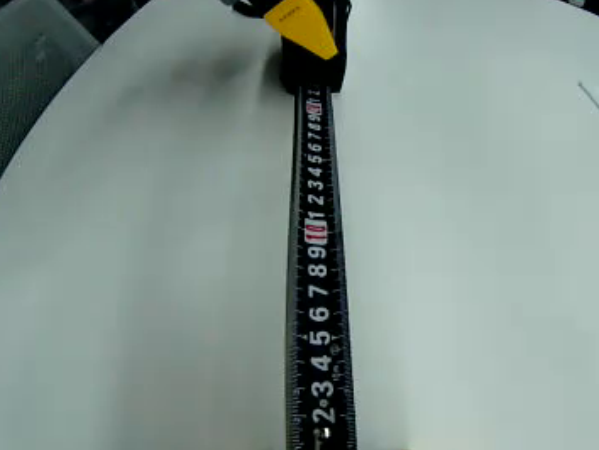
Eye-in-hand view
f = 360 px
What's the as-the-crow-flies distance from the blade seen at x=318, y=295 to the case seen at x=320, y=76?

Approximately 161 mm

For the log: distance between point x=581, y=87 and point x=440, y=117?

Approximately 208 mm

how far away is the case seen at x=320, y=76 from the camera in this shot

Approximately 234 mm

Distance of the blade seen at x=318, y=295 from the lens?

Approximately 143 mm

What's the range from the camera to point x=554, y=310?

Approximately 139 mm

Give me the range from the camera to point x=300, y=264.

Approximately 151 mm

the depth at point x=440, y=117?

Approximately 226 mm

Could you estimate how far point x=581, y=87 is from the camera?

Approximately 268 mm

